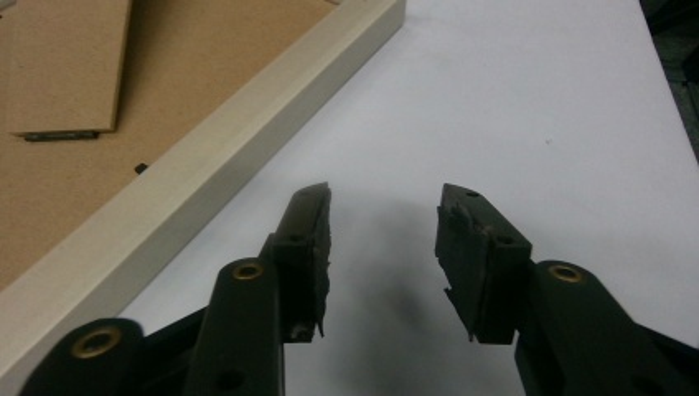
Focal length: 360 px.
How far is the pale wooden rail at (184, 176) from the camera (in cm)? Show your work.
Actual span ≈ 2.9 cm
Opposite edges: (165, 154), (215, 213)
Apparent span = √((215 − 165)² + (213 − 154)²) = 77 px
Distance from the camera = focal length × actual span ÷ apparent span = 360 × 2.9 ÷ 77 = 13.6 cm
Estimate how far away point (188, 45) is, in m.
0.183
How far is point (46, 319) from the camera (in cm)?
10.6
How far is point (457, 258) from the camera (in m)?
0.087
